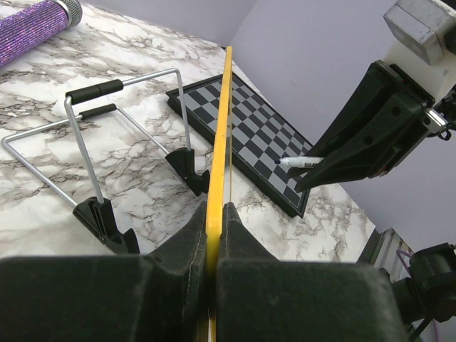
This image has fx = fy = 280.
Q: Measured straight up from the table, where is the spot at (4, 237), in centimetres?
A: 0.0 centimetres
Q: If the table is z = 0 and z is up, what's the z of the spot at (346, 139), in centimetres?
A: 19.7 centimetres
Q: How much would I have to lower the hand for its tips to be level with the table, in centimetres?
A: 16.3 centimetres
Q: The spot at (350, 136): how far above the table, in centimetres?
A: 20.1 centimetres
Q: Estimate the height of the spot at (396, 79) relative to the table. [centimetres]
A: 26.0 centimetres
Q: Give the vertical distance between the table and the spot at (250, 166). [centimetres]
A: 2.1 centimetres
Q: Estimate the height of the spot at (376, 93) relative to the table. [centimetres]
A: 24.3 centimetres
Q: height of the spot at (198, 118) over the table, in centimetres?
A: 2.0 centimetres
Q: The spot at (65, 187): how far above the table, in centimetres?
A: 0.0 centimetres
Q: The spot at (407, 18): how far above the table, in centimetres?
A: 28.9 centimetres
